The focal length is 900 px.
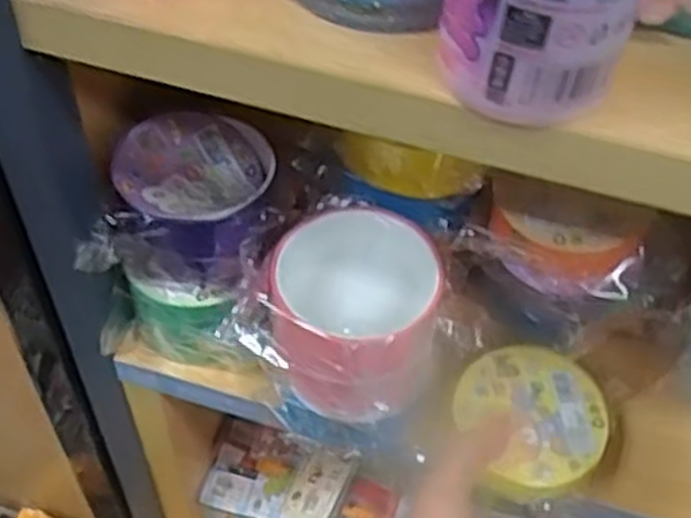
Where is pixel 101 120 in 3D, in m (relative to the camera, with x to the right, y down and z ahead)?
(-0.131, -0.074, 0.485)

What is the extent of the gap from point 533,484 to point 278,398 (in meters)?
0.14

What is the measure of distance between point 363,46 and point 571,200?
17.6cm

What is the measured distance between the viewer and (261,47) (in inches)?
13.40

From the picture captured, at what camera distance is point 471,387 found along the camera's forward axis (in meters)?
0.51

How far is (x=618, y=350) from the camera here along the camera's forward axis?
53.1cm

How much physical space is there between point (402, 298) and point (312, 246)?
5.7cm

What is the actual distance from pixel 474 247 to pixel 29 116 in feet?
0.75

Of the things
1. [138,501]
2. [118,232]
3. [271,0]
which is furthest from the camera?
[138,501]

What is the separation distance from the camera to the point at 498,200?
472 millimetres

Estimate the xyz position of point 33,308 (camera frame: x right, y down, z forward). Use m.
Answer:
(-0.184, 0.029, 0.530)

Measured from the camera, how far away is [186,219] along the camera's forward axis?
0.45m

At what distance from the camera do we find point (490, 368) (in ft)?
1.69

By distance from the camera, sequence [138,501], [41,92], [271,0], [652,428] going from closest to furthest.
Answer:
[271,0] < [41,92] < [652,428] < [138,501]

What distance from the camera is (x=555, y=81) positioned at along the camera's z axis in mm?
294

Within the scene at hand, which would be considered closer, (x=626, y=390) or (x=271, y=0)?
(x=271, y=0)

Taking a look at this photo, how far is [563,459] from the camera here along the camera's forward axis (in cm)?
47.6

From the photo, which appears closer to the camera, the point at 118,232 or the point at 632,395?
the point at 118,232

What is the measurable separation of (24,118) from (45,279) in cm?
12.9

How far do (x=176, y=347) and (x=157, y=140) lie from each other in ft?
0.41

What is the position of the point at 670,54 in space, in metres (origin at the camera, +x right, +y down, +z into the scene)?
(0.121, -0.076, 0.337)

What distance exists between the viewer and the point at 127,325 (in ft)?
1.73

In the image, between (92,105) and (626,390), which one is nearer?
(92,105)
